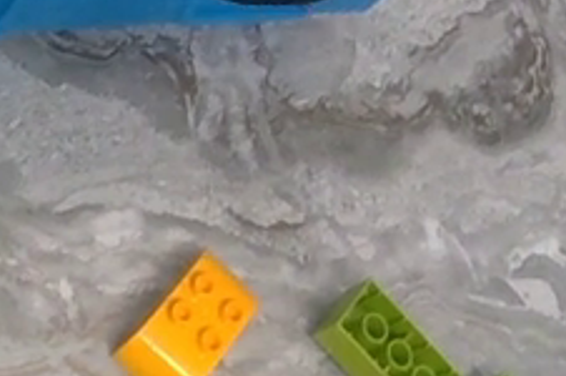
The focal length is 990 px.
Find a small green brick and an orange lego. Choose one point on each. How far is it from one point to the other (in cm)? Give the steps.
Small green brick: at (374, 342), depth ≈ 42.0 cm
Orange lego: at (206, 312), depth ≈ 39.0 cm
Difference across the image ≈ 7.3 cm
Depth difference = 42.0 − 39.0 = 3.0 cm
Straight-line distance = √(difference across the image² + depth difference²) = √(7.3² + 3.0²) = 7.9 cm
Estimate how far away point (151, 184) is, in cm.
41.9
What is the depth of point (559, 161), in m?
0.55
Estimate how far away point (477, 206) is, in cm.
50.9
